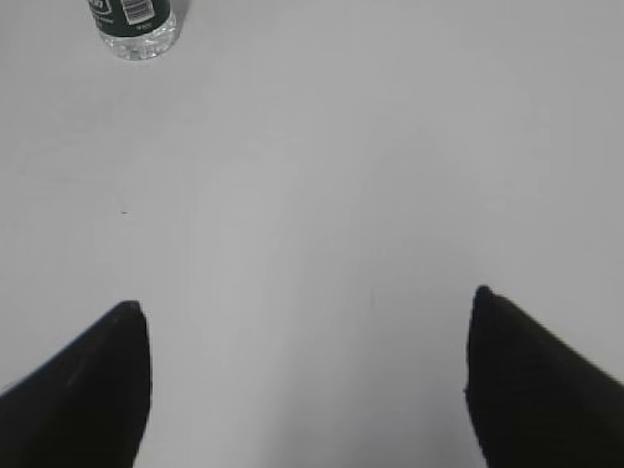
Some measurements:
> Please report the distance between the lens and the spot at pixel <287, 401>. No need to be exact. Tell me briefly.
About 345 mm.
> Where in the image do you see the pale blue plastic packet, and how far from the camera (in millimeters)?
The camera can't see the pale blue plastic packet from here.
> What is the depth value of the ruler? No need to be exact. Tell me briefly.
This photo doesn't show any ruler.
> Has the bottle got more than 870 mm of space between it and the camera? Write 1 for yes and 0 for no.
0
